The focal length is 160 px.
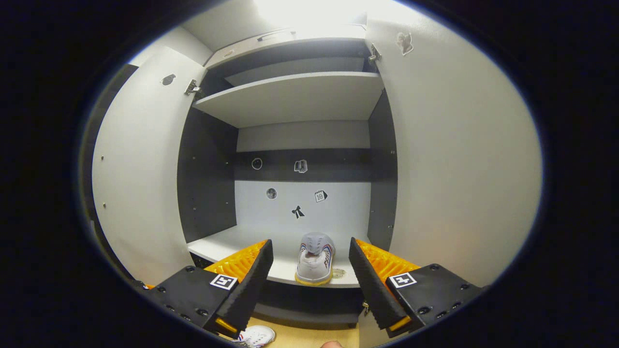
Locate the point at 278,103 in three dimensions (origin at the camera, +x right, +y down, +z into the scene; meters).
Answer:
(-0.086, -0.226, 0.366)

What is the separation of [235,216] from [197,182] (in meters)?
0.24

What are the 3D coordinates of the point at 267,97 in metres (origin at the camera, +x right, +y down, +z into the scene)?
(-0.108, -0.226, 0.326)

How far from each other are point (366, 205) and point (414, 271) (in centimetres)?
42.5

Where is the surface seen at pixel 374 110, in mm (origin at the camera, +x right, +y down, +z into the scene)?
(177, -211, 368)

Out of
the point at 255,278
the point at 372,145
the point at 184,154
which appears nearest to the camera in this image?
the point at 255,278

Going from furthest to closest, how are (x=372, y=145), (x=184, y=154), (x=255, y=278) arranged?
(x=372, y=145) → (x=184, y=154) → (x=255, y=278)

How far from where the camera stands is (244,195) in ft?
1.75

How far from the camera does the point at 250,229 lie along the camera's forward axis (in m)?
0.52

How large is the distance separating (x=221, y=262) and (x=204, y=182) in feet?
1.29

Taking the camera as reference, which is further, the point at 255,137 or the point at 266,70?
the point at 255,137

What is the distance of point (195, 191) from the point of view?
34.6 centimetres

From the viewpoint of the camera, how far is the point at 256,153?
0.53 meters

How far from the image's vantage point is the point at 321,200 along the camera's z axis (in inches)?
19.42

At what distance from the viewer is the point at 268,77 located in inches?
15.70

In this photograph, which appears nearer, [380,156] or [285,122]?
[380,156]

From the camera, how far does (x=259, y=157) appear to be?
0.53 meters

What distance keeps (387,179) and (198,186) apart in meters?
0.49

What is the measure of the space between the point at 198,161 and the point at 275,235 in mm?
367

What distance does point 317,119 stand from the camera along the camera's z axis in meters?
0.48

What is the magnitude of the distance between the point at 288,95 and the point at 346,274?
1.553 feet

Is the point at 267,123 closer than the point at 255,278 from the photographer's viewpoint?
No

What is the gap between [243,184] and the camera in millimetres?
537
